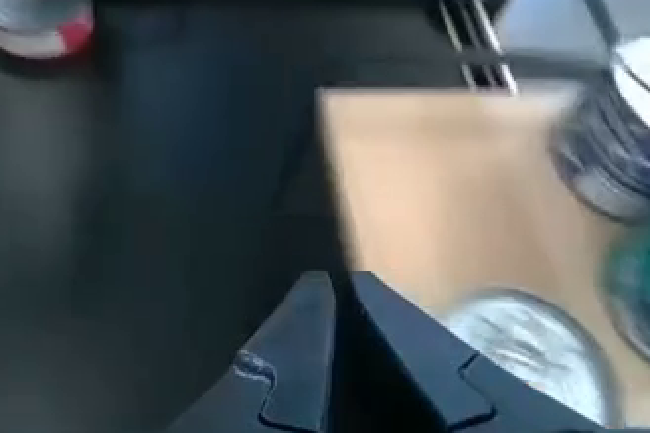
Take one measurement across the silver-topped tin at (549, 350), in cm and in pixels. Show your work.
Real size: about 7.5 cm
Opposite edges: (471, 300), (609, 389)
Apparent size = sqrt((609 - 471)^2 + (389 - 300)^2) = 164 px
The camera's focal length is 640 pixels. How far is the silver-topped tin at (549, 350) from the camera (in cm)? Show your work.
Depth = focal length * real size / apparent size = 640 * 7.5 / 164 = 29.3 cm
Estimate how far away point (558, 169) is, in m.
0.38
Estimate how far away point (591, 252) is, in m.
0.35
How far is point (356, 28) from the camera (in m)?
0.60
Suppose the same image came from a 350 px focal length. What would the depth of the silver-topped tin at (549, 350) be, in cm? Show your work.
Depth = focal length * real size / apparent size = 350 * 7.5 / 164 = 16.0 cm
